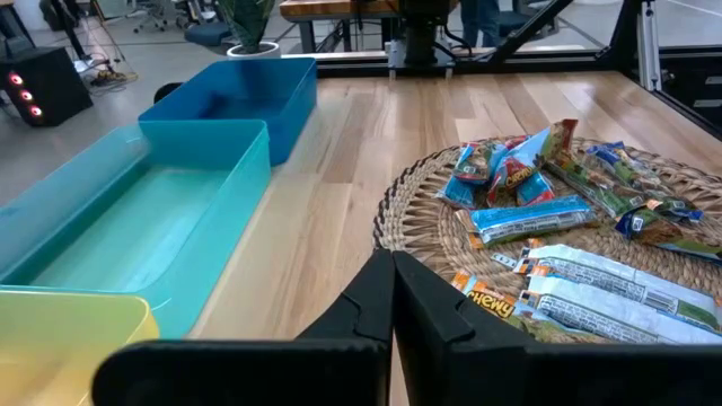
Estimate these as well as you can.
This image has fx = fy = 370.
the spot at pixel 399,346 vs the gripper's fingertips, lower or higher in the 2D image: lower
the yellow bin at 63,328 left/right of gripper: left
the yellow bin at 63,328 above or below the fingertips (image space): below
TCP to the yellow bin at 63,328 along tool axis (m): 0.10
